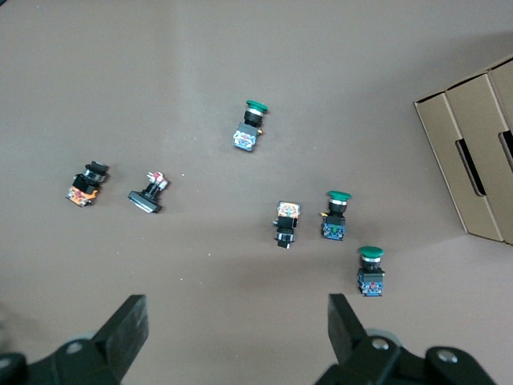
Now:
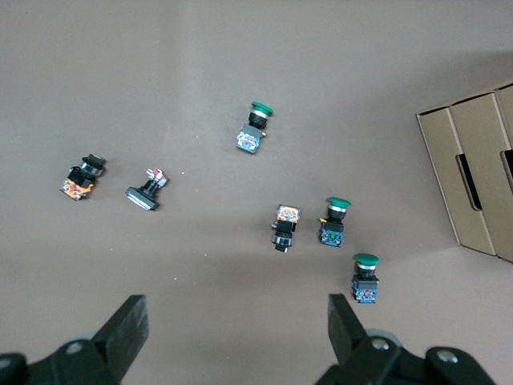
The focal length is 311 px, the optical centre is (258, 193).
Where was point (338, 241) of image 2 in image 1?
[340, 235]
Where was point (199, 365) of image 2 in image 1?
[209, 364]
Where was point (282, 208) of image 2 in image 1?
[282, 205]
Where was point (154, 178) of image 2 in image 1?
[155, 181]
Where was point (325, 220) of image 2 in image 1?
[326, 214]
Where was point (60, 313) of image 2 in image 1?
[72, 317]
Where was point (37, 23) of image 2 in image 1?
[37, 38]
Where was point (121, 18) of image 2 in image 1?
[116, 28]
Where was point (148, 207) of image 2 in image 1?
[151, 210]
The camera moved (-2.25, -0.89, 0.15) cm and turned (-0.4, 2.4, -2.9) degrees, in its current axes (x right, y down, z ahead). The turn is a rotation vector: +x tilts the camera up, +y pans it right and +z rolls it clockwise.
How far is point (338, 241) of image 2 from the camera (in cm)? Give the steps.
Match in image 1: (340, 235)
Lens distortion: small
Without the rotation = (340, 235) rotated by (0.4, -2.4, 2.9) degrees = (324, 236)
Disparity in x = 324 - 338 = -14 px
Pixels from centre = 324 - 258 = 66 px
Depth = (focal length · move right - pixels from centre · move ahead) / disparity = (311 · (-2.25) - 66 · 0.15) / (-14) = (-699.75 - 9.9) / (-14) = -709.65 / (-14) = 50.7 cm
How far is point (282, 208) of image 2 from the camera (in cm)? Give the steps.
Match in image 1: (282, 205)
Lens distortion: small
Without the rotation = (282, 205) rotated by (0.4, -2.4, 2.9) degrees = (268, 204)
Disparity in x = 268 - 282 = -14 px
Pixels from centre = 268 - 258 = 10 px
Depth = (focal length · move right - pixels from centre · move ahead) / disparity = (311 · (-2.25) - 10 · 0.15) / (-14) = (-699.75 - 1.5) / (-14) = -701.25 / (-14) = 50.1 cm
